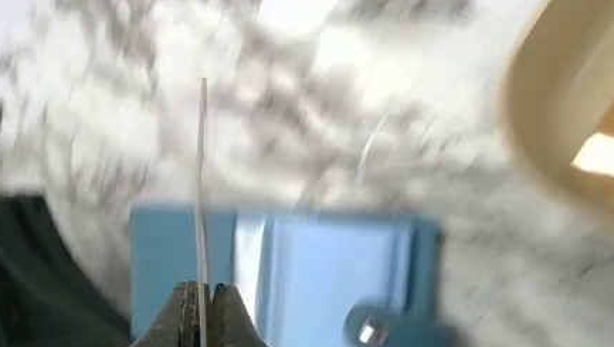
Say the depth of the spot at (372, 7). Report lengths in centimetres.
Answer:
29.5 centimetres
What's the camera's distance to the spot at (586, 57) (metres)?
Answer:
0.224 metres
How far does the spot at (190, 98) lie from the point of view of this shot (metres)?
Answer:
0.363 metres
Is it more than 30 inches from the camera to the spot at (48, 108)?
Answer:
no
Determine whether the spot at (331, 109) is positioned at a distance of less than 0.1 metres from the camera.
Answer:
no
